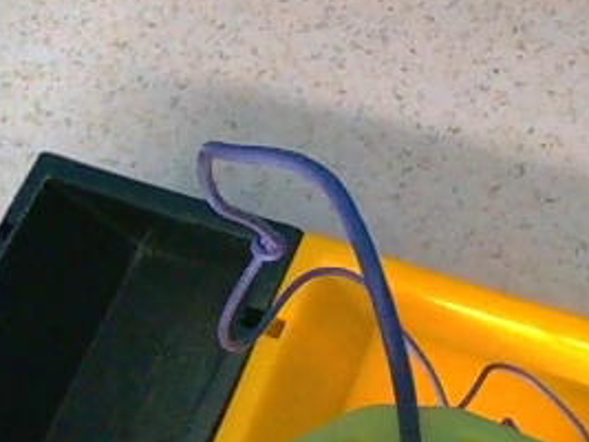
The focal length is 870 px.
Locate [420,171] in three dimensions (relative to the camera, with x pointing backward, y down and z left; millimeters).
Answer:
(-385, -22, -57)

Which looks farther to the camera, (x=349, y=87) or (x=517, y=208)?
(x=349, y=87)

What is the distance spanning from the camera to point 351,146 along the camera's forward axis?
0.402 m

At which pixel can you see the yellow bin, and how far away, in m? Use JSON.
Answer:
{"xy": [543, 330], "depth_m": 0.264}

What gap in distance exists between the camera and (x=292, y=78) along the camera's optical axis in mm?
428

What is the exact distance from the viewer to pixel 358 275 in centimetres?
29.7

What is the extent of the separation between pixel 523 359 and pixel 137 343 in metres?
0.178

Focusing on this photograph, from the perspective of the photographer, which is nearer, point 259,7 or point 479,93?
point 479,93

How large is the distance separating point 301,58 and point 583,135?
14.6 centimetres

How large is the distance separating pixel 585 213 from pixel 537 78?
70 mm

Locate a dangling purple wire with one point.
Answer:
(356,237)

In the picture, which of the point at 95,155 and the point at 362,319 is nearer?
the point at 362,319

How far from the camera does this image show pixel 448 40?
0.406 m

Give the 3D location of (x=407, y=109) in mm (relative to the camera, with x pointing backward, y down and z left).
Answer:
(-399, -52, -53)

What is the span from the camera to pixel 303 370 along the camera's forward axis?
0.311 metres

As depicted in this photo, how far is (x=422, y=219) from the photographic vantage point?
376 millimetres

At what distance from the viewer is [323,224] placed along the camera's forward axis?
0.392 metres

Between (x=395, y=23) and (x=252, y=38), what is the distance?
2.99 inches

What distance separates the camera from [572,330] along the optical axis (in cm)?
26.0
